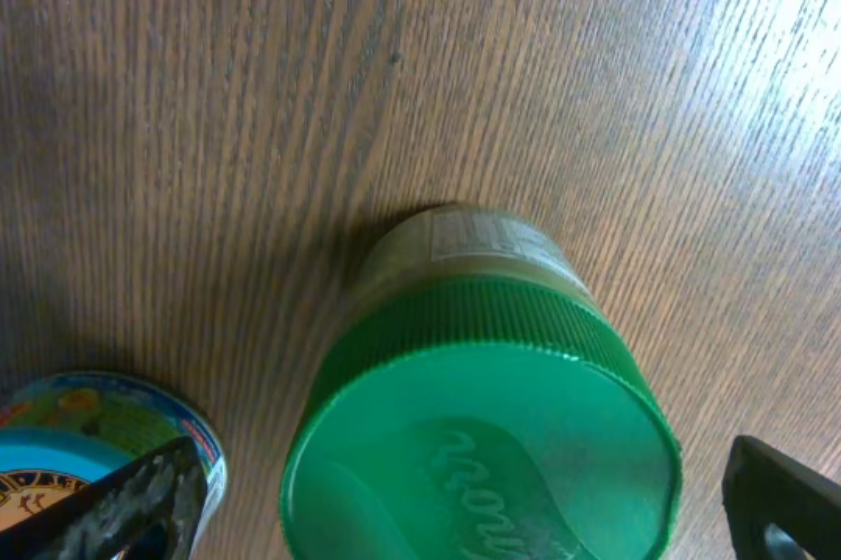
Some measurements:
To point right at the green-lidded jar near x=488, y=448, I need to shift 0.3 cm to the right and 1.6 cm up.
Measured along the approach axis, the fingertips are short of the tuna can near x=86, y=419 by 4.0 cm.
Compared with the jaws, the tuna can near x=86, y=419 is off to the left.
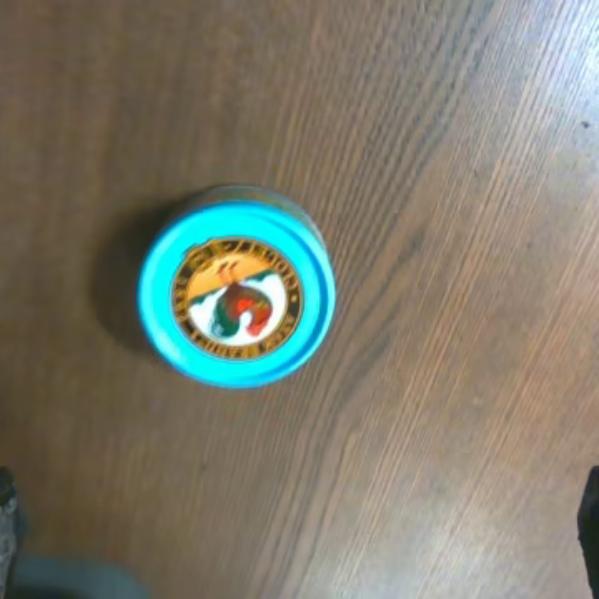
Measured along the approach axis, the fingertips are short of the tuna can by 11.1 cm.
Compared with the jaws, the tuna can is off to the left.
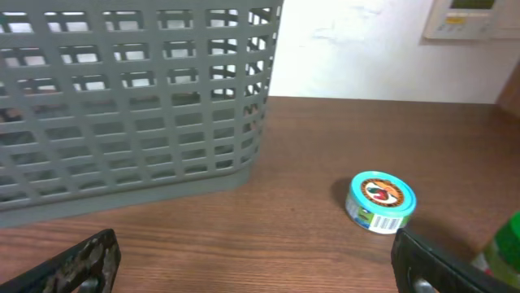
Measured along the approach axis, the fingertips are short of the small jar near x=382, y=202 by 17.3 cm.
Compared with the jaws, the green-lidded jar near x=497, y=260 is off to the right.
